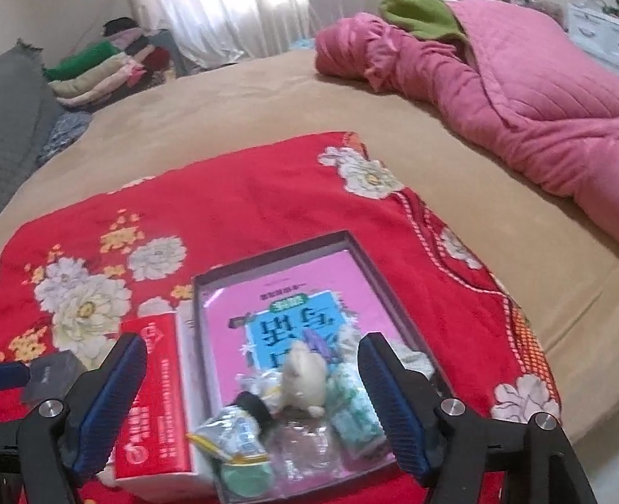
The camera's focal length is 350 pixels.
Where in the image can you see a tan bed? Not visible? Then just say "not visible". Answer: (x=263, y=97)
